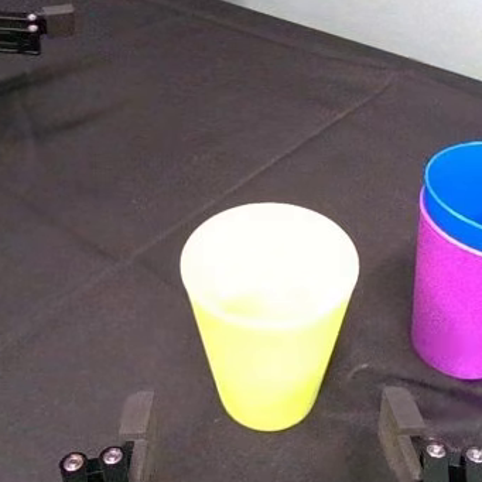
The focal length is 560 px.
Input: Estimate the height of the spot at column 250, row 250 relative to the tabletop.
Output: It's 0.066 meters up.
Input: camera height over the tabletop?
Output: The camera is at 0.223 meters.
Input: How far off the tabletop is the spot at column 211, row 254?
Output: It's 0.073 meters up.
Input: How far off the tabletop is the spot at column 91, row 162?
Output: Its height is 0.000 meters.
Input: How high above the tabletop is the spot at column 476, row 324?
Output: Its height is 0.044 meters.
